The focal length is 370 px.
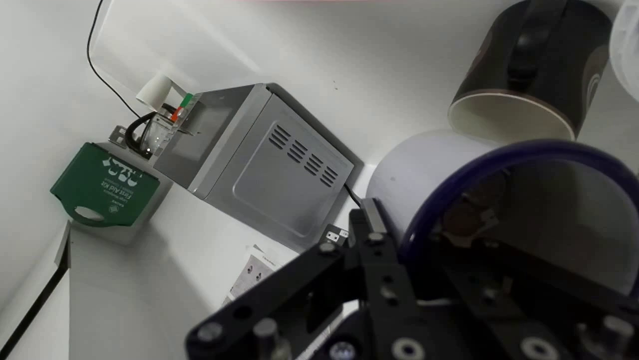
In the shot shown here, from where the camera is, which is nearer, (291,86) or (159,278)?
(291,86)

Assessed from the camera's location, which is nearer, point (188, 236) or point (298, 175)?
point (298, 175)

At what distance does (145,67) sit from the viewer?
93.9cm

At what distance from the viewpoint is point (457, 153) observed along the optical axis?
0.133 m

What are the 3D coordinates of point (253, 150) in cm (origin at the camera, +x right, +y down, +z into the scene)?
(-10.9, -5.0, 59.6)

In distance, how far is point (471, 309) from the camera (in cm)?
8.7

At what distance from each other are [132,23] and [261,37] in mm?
378

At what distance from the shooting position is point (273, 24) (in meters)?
0.472

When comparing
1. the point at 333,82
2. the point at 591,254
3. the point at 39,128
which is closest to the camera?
the point at 591,254

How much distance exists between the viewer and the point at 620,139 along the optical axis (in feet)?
1.133

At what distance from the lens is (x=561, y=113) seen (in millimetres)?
232

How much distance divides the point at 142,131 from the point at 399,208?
1.292 meters

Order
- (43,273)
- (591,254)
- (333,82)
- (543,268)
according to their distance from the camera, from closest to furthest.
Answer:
(543,268) → (591,254) → (333,82) → (43,273)

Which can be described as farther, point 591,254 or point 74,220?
point 74,220

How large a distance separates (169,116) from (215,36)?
0.473 m

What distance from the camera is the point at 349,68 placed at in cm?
47.0

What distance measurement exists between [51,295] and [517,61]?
108.0 centimetres

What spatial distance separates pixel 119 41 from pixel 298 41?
2.022 ft

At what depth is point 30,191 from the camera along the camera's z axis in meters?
1.148

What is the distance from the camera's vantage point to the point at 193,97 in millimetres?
885

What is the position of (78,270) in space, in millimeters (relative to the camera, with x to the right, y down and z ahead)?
(-630, 234, 943)

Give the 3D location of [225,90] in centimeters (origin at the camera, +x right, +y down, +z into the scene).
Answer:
(-18.9, -18.1, 72.5)

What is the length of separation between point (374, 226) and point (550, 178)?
88 mm
